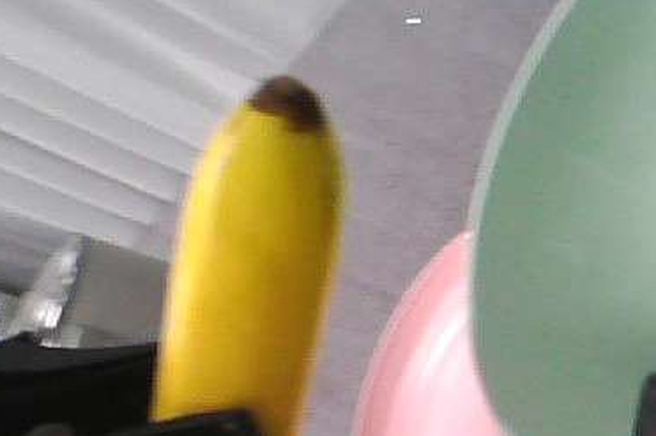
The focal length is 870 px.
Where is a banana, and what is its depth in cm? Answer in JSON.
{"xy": [260, 223], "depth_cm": 20.2}
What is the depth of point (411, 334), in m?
0.475
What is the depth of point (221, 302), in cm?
20.8
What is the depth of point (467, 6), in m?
0.634
